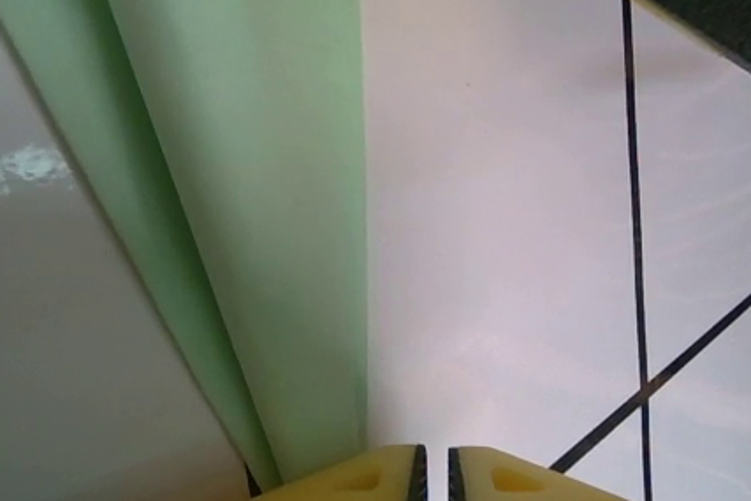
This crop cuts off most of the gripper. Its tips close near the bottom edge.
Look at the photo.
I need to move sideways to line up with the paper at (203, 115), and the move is 2.6 cm to the left.
